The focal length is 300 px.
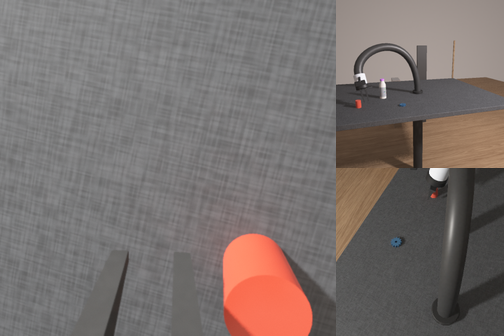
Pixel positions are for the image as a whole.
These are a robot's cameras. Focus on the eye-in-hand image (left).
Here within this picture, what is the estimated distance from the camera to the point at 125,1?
156 mm

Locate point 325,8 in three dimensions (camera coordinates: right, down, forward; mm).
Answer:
(75, -76, 139)

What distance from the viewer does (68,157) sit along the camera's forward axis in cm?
17.1

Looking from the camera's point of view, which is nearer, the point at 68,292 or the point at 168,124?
the point at 168,124

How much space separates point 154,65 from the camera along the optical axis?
0.515ft

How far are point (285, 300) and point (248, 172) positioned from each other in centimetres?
6.4

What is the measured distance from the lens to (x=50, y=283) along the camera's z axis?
18.2cm

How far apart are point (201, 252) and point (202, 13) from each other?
0.411ft

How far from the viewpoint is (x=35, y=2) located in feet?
0.542

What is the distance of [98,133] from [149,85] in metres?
0.039

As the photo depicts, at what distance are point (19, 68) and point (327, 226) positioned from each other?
0.188 metres

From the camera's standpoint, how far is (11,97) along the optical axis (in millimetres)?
174

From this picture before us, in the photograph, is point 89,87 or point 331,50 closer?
point 331,50

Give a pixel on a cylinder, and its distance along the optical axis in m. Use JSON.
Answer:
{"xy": [262, 290], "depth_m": 0.111}

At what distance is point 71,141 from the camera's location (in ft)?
0.557

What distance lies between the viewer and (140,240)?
169 millimetres

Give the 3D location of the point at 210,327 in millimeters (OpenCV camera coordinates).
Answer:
(24, 90, 167)
